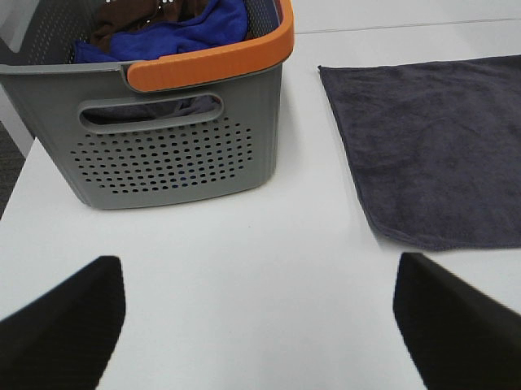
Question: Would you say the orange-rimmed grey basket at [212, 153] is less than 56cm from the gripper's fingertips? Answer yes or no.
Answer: Yes

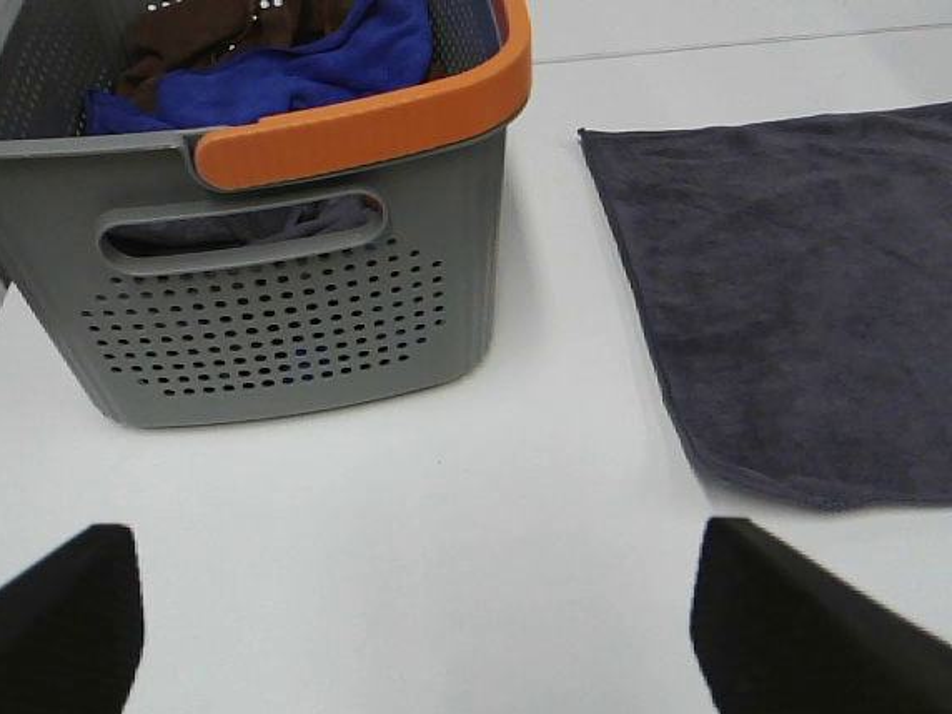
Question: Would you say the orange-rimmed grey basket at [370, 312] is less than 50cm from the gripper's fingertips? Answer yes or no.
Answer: Yes

